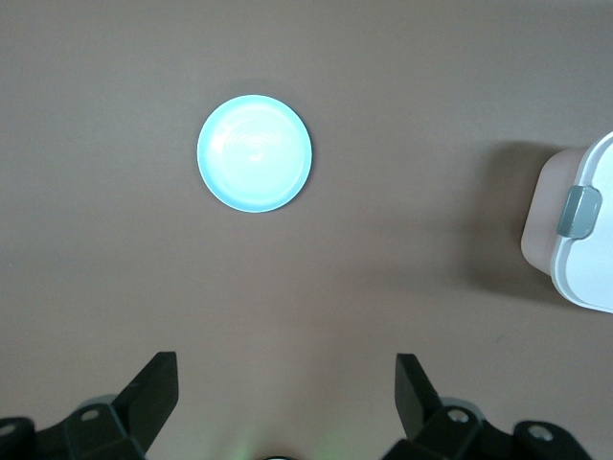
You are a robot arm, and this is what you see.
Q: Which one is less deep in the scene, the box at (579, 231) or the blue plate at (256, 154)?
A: The box is closest.
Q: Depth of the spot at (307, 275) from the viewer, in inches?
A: Approximately 25.5 in.
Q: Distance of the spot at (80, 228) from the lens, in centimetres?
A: Maybe 64.6 cm.
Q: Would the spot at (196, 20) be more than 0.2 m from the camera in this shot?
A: yes
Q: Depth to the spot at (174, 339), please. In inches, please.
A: It's 26.7 in away.
